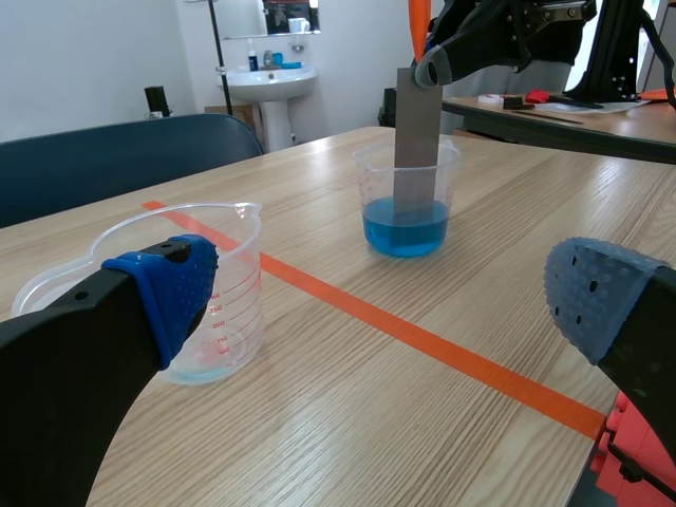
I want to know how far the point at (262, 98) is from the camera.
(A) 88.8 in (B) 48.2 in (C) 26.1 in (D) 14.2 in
(A)

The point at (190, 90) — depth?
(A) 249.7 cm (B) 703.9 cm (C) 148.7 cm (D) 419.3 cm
(A)

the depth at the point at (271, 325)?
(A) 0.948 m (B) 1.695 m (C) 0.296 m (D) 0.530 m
(C)

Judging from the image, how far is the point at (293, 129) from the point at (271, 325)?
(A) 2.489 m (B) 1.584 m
(A)

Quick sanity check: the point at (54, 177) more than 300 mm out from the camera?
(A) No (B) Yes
(B)

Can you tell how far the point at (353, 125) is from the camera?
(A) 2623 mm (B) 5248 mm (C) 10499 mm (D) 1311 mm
(A)

